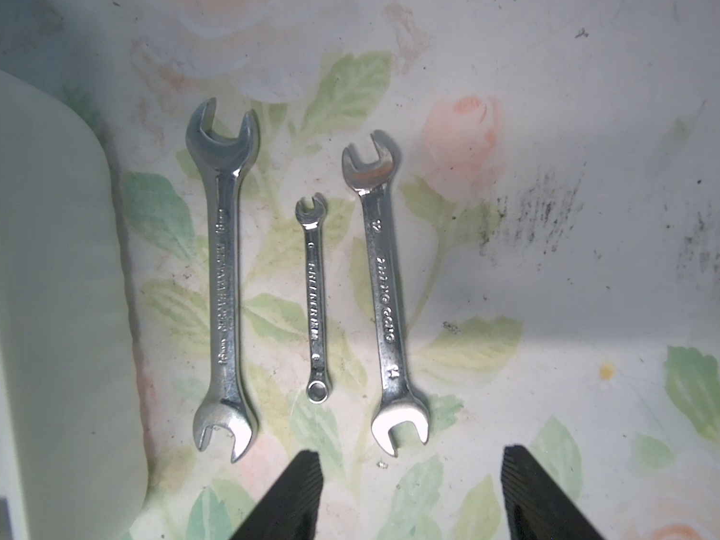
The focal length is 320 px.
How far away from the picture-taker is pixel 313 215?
170mm

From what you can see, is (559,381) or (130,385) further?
(130,385)

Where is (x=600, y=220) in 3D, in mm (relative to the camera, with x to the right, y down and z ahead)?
(120, -23, 146)

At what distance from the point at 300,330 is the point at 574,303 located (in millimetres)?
142

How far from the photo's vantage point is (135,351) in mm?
193

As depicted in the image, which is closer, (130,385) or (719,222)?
(719,222)

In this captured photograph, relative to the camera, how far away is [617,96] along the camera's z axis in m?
0.143

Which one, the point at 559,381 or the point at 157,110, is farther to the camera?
the point at 157,110

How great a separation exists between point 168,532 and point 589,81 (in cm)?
31.7

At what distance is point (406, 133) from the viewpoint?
162 millimetres

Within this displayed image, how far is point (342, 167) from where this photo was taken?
0.547ft

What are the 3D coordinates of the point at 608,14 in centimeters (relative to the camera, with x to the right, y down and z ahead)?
(12.0, -11.5, 14.2)

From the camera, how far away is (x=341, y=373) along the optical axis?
17.3 cm

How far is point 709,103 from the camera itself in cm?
13.5

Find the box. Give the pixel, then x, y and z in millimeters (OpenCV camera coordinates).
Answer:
(53, 277), at (-120, 3, 144)

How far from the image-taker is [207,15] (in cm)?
17.8

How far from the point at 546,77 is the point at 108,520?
0.918ft

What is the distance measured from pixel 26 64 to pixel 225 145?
0.116 meters
